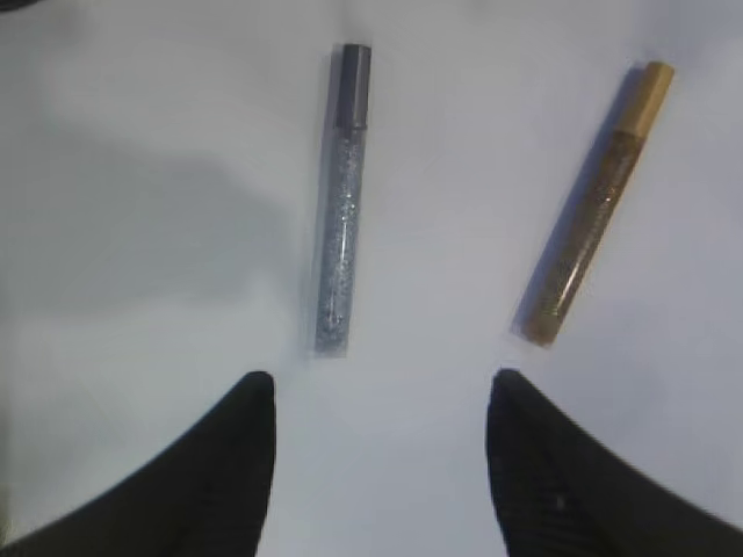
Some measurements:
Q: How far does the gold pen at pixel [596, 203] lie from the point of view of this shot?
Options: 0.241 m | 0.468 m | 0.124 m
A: 0.241 m
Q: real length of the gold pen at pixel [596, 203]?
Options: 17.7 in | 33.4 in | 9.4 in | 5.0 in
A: 5.0 in
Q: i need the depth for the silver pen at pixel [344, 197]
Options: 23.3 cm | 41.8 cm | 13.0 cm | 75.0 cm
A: 23.3 cm
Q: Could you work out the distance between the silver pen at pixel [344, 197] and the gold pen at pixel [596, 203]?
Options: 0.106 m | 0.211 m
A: 0.106 m
